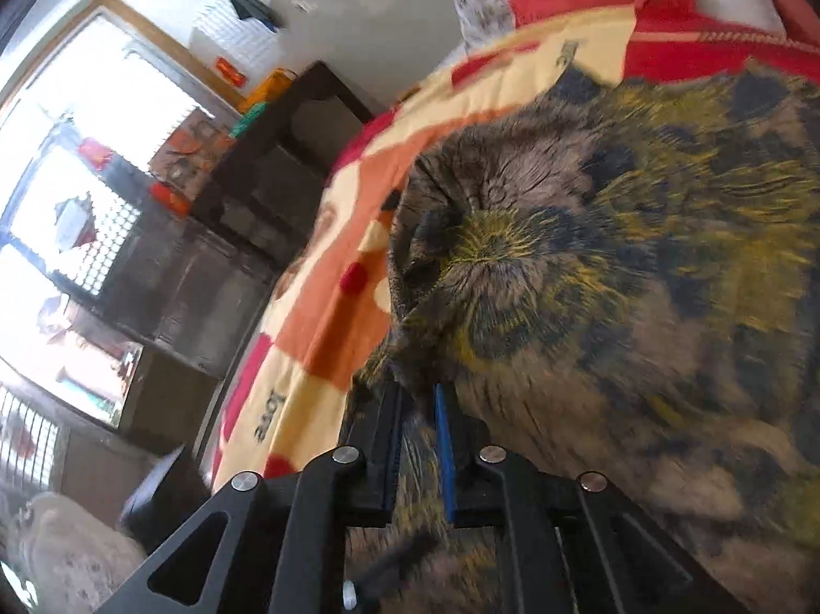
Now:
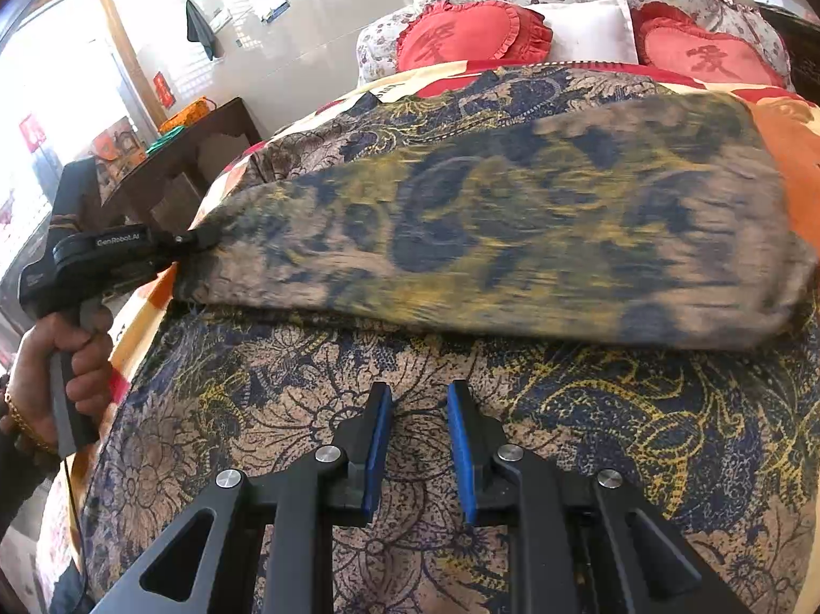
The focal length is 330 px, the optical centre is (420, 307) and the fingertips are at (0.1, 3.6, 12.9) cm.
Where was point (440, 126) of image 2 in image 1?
[747, 167]
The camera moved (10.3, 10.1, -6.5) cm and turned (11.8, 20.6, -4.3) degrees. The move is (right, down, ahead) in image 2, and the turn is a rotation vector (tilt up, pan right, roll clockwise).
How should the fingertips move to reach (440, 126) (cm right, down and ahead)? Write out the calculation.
In image 1: (747, 167)
Lens distortion: large, but it has little effect on this depth
Without the rotation = (747, 167) rotated by (-11.8, -20.6, 4.3) degrees = (563, 278)
Parallax in y = 278 - 126 = 152 px
Pixels from centre = 278 - 307 = -29 px
Depth = (focal length * move down - pixels from centre * move ahead) / parallax = (330 * 10.1 - (-29) * (-6.5)) / 152 = (3333 - 188.5) / 152 = 3144.5 / 152 = 20.7 cm
Right of the camera: about 1.4 cm
Down from the camera: about -12.8 cm
From the fingertips = (right, down, depth) - fingertips = (1.4, -12.8, 20.7) - (0.1, 3.6, 12.9) = (1.3, -16.4, 7.8) cm
Between the fingers? no
